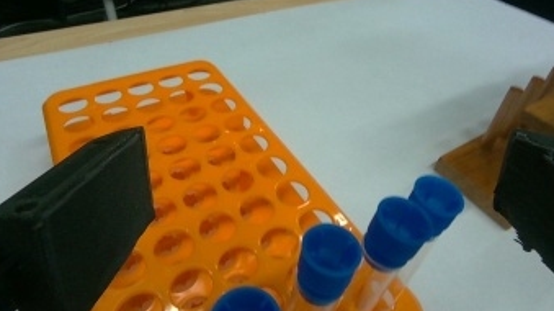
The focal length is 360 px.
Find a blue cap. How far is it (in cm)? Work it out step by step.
Pixel: (330, 247)
Edge pixels: (307, 298), (342, 228)
Size in pixels = √((342 − 307)² + (298 − 228)²) = 78 px
True size ≈ 2.2 cm
Depth = focal length × true size / size in pixels = 360 × 2.2 / 78 = 10.2 cm
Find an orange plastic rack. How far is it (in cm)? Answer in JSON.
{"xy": [239, 197], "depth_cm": 19.2}
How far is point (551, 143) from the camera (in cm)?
7.3
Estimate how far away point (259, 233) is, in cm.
17.7
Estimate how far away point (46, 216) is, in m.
0.053
